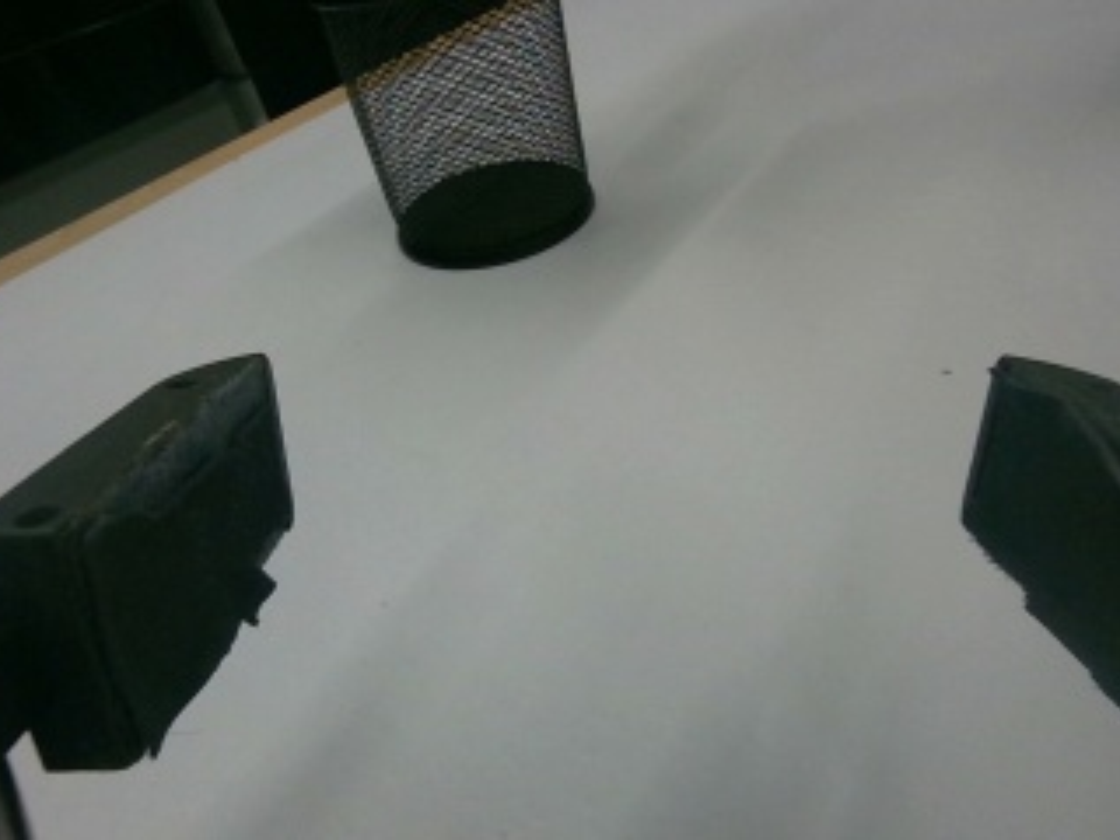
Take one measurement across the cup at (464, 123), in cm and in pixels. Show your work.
Real size: about 7.8 cm
Opposite edges: (364, 141), (575, 105)
Size in the image = sqrt((575 - 364)^2 + (141 - 105)^2) = 214 px
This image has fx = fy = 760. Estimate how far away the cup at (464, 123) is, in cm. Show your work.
Depth = focal length * real size / size in the image = 760 * 7.8 / 214 = 27.7 cm
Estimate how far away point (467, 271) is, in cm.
29.2
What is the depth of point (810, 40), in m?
0.43
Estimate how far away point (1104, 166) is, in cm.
27.5
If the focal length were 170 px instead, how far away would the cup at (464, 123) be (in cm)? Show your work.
Depth = focal length * real size / size in the image = 170 * 7.8 / 214 = 6.2 cm
